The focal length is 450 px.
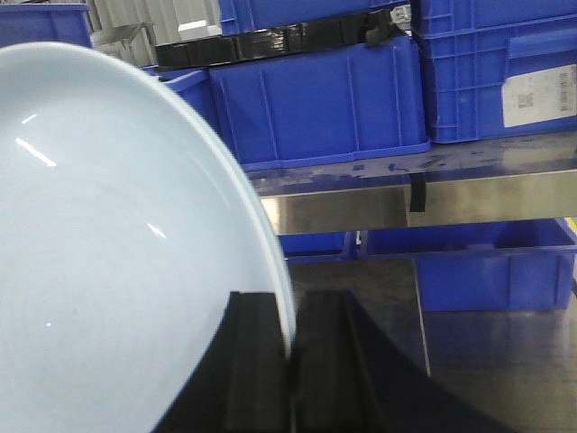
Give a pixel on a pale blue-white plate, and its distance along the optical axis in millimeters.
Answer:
(108, 253), 153 millimeters

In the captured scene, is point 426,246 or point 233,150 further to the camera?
point 426,246

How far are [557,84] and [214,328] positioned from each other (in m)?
0.645

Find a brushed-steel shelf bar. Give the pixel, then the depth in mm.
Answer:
(361, 204), 563 mm

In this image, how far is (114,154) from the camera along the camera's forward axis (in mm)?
151

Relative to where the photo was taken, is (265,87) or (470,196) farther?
(265,87)

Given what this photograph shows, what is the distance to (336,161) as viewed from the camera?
0.708 meters

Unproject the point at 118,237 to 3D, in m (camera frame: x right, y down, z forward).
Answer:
(-0.057, 0.012, 0.151)

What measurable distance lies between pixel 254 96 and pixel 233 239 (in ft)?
1.994

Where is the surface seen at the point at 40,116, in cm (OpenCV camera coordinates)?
(-8.7, -3.0, 15.8)

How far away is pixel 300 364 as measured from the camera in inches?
3.49

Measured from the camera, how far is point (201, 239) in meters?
0.142

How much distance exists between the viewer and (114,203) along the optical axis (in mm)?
152

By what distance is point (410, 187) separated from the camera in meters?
0.538

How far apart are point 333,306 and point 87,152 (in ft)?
0.334

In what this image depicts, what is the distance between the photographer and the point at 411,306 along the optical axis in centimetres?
48.3

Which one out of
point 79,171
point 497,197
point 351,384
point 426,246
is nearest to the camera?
point 351,384

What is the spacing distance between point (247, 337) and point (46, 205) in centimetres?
10.3

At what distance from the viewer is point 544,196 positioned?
1.641ft
